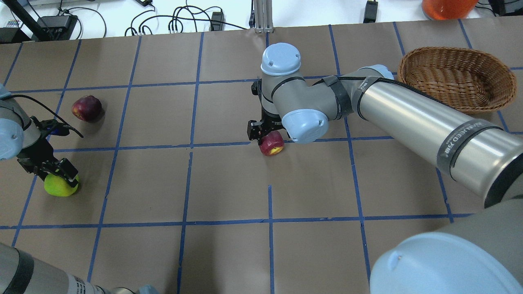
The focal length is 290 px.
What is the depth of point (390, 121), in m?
0.432
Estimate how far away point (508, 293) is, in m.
0.171
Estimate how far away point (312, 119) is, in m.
0.497
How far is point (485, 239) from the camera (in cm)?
19.9
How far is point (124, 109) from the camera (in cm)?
96.2
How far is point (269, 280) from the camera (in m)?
0.720
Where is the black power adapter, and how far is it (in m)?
(370, 12), 1.156 m
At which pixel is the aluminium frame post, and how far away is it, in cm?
(262, 9), 97.4 cm
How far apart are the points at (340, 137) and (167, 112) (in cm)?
56.9
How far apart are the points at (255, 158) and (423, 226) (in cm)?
49.6
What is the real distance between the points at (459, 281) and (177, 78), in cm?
98.2
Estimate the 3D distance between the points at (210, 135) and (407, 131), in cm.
62.7
